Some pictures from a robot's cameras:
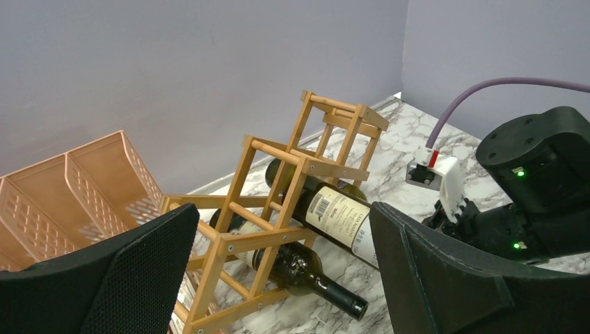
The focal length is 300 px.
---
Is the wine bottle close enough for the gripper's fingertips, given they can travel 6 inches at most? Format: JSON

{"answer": false}

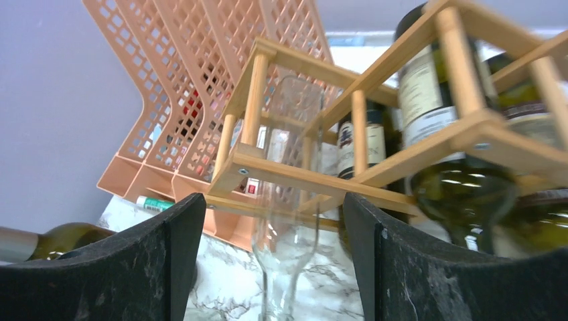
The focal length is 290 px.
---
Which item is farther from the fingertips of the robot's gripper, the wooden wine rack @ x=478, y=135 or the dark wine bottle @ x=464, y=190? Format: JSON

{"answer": "dark wine bottle"}

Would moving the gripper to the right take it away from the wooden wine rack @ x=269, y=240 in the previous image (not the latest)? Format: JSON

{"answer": true}

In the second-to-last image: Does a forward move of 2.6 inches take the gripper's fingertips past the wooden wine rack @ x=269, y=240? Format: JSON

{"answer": false}

